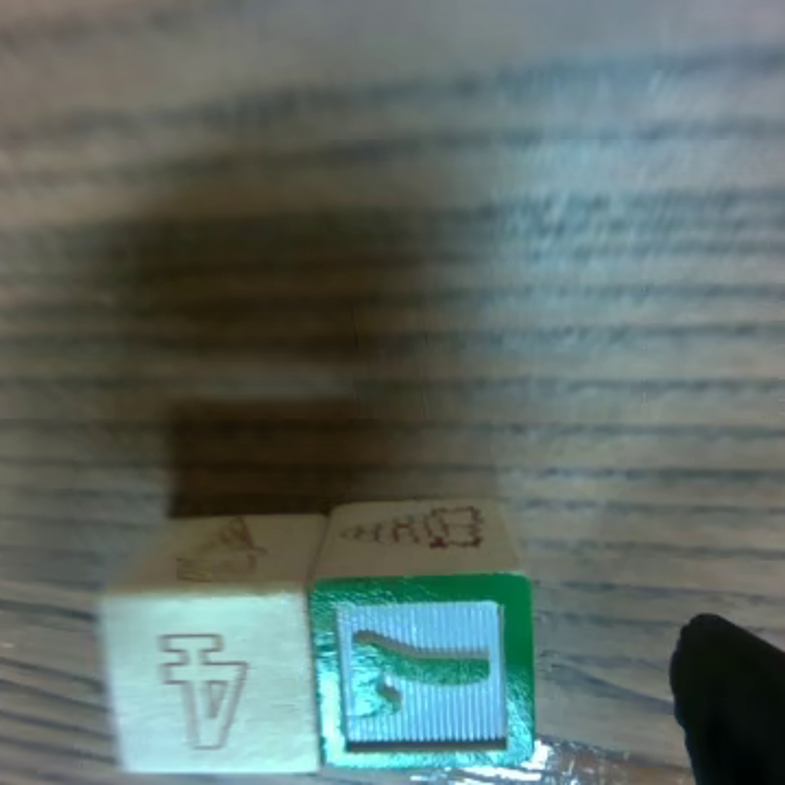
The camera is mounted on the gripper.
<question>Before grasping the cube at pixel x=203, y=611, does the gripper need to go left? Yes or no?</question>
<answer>Yes</answer>
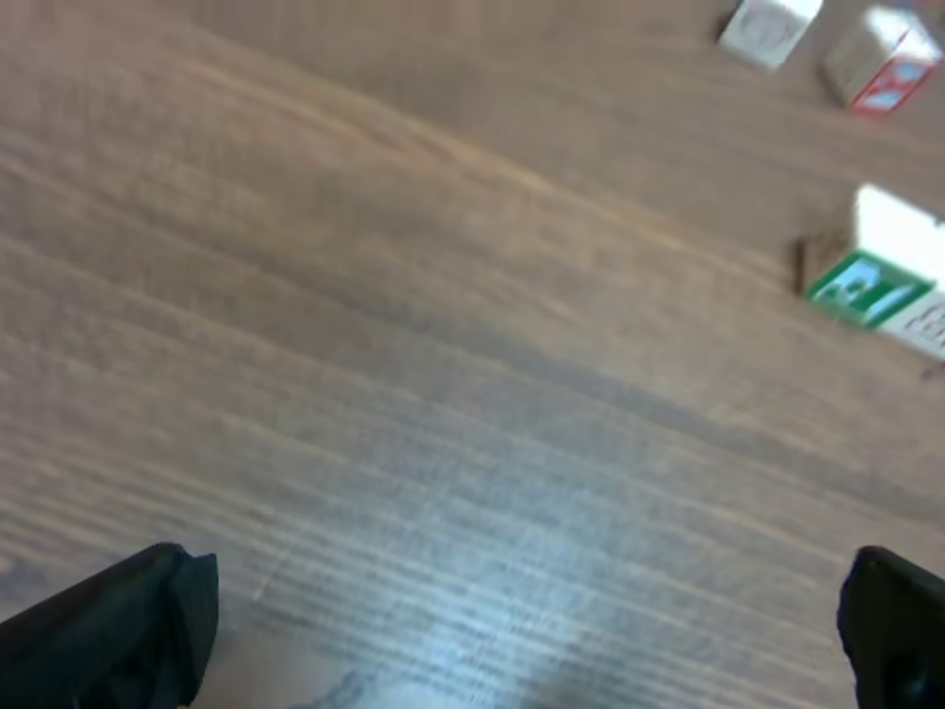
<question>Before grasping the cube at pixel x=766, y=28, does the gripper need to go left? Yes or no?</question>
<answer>No</answer>
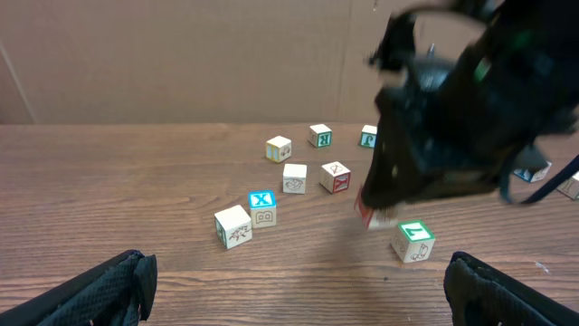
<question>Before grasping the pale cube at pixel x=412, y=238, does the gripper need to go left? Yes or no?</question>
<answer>No</answer>
